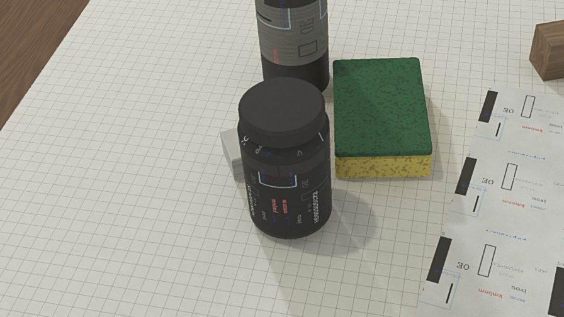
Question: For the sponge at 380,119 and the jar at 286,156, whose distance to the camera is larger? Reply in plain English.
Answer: Of the pair the sponge at 380,119 and the jar at 286,156, the one farther out is the sponge.

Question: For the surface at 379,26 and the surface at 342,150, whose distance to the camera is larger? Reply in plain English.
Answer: Of the pair the surface at 379,26 and the surface at 342,150, the one farther out is the surface at 379,26.

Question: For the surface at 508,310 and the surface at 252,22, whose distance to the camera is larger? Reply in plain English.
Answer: Of the pair the surface at 508,310 and the surface at 252,22, the one farther out is the surface at 252,22.

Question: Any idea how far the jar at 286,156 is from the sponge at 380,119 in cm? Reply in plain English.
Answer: A straight line from the jar at 286,156 to the sponge at 380,119 would be 13.5 cm long.

